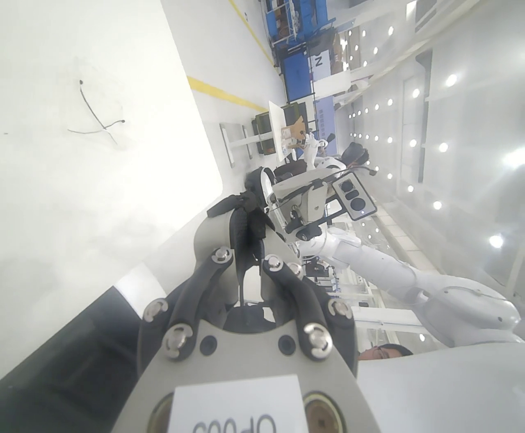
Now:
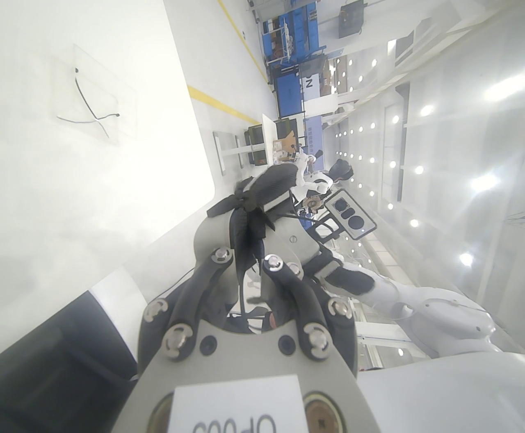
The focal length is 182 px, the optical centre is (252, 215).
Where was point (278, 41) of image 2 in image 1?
[283, 18]
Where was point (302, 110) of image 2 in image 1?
[312, 92]
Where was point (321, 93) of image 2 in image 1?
[332, 71]
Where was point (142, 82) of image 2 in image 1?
[144, 84]
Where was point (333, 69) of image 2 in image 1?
[344, 42]
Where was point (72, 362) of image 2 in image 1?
[105, 349]
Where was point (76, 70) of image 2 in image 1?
[81, 82]
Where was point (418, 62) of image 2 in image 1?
[442, 24]
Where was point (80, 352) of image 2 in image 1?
[111, 340]
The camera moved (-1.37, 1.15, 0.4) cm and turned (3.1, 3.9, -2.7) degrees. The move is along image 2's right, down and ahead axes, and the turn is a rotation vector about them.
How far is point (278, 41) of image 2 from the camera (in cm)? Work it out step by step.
In image 1: (283, 18)
Lens distortion: small
Corrected for the turn = (283, 18) rotated by (-3.1, -3.9, 2.7) degrees = (277, 41)
Shift in x = 277 − 278 = -1 px, too small to triangulate
Depth ≈ 472.2 cm
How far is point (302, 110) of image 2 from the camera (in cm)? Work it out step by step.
In image 1: (312, 92)
Lens distortion: small
Corrected for the turn = (312, 92) rotated by (-3.1, -3.9, 2.7) degrees = (302, 111)
Shift in y = 111 − 110 = 1 px, too small to triangulate
Depth ≈ 573.3 cm
